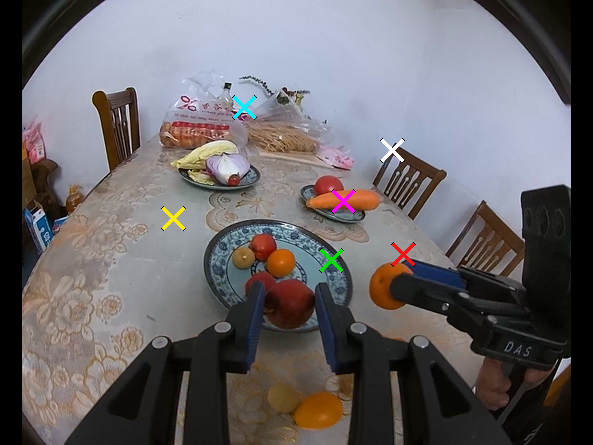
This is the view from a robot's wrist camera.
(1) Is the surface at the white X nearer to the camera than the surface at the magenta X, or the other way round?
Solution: surface at the magenta X
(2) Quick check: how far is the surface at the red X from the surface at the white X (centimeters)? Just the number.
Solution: 103.2
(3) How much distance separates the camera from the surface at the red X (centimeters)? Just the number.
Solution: 37.5
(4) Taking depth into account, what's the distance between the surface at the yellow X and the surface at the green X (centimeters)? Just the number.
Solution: 23.4
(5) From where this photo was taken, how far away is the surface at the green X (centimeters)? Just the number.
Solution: 27.8
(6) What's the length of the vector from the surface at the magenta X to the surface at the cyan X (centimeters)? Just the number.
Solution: 96.6
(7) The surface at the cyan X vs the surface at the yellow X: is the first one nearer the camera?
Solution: no
